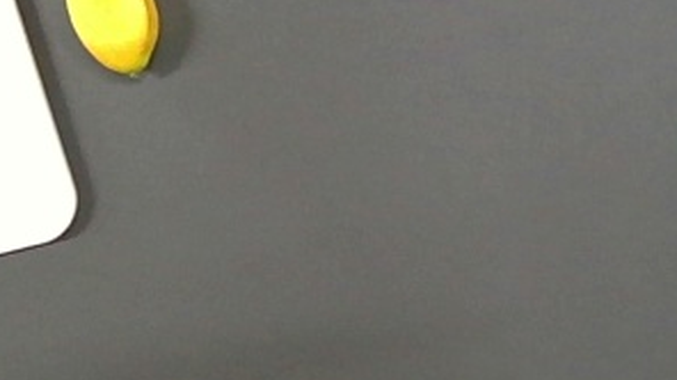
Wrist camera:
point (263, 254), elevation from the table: 0.0 cm
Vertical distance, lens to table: 64.7 cm
